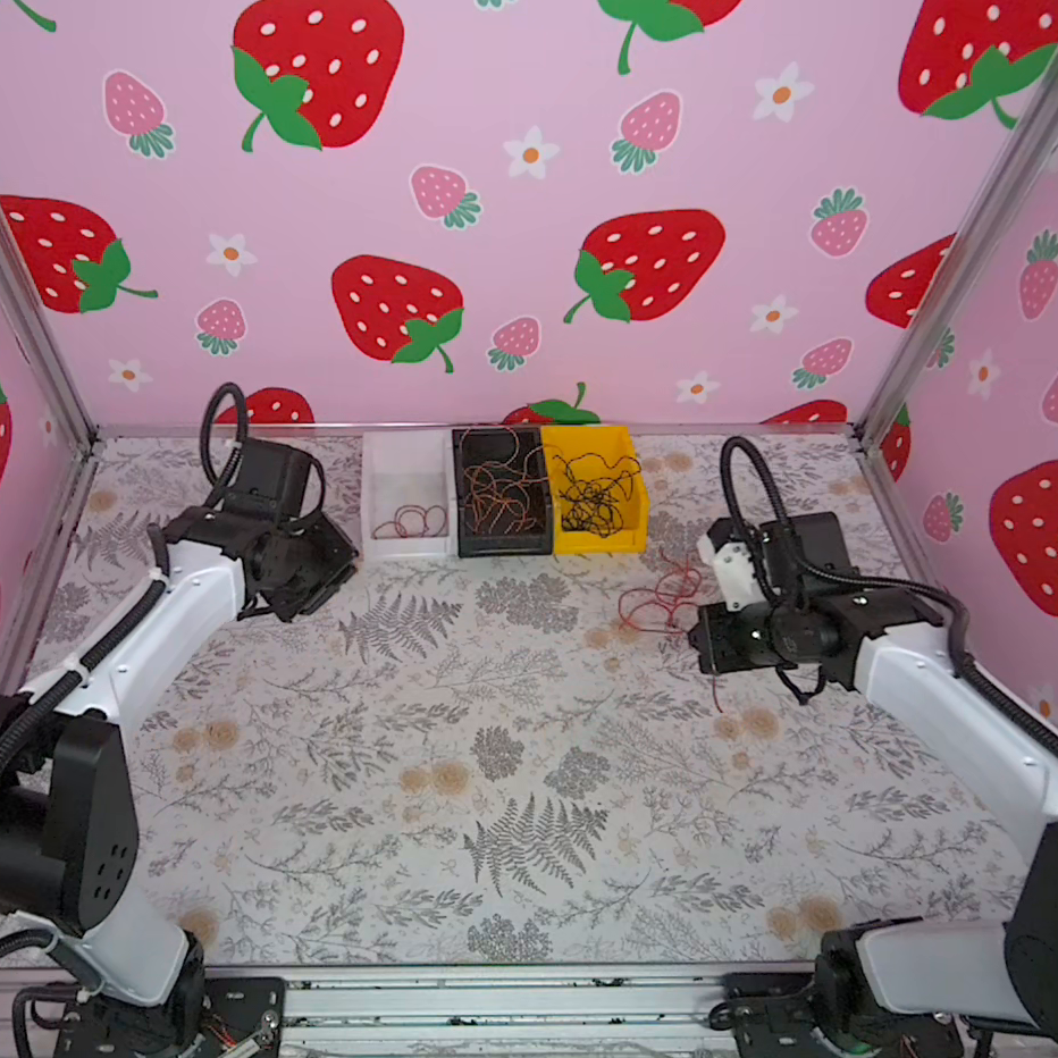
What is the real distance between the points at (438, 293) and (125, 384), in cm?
47.9
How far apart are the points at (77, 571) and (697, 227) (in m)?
0.903
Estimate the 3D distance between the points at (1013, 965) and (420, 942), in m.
0.503
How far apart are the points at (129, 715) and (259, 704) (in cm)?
47.3
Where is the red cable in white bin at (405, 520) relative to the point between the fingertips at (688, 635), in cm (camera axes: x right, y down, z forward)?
-31.0, -12.0, 22.5
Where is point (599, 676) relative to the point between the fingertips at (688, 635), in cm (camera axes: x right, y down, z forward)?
-7.5, 6.3, 9.7
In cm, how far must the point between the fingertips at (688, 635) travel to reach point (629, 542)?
20.2
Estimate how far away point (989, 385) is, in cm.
101.9
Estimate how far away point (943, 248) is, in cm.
104.7
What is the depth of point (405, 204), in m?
1.001
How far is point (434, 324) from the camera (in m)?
1.140
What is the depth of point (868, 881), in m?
0.834
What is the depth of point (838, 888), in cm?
83.0
